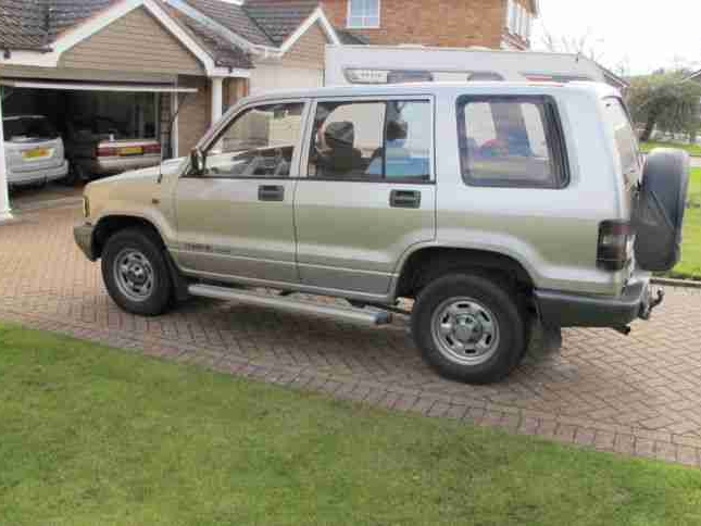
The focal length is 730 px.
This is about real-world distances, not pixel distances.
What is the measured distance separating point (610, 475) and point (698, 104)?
1774 inches

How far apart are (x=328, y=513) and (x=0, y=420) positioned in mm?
2302

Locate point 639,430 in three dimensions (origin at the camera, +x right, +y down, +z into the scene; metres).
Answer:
(1.87, 1.08, 4.75)

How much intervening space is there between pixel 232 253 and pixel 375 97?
1760mm

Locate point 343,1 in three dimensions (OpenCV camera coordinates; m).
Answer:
(-0.24, -9.49, 26.66)

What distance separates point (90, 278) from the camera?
8.22 metres

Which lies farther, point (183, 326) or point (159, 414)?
point (183, 326)

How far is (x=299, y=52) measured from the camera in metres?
19.7

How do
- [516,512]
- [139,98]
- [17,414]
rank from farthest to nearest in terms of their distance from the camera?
[139,98], [17,414], [516,512]

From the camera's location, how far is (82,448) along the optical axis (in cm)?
427

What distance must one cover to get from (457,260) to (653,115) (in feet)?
142

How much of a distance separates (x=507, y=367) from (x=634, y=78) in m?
47.0

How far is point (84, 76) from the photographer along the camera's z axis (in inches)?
565

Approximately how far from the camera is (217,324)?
670 centimetres

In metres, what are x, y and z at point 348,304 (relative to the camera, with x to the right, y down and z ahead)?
(-0.02, 0.39, 6.90)

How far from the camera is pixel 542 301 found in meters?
4.88

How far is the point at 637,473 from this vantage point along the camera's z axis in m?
4.14

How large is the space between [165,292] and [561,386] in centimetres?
350

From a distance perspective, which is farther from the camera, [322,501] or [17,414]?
[17,414]

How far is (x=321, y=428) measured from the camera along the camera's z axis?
181 inches

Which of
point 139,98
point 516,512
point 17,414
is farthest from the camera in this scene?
point 139,98

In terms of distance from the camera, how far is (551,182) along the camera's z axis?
478cm

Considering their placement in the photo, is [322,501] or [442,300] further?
[442,300]
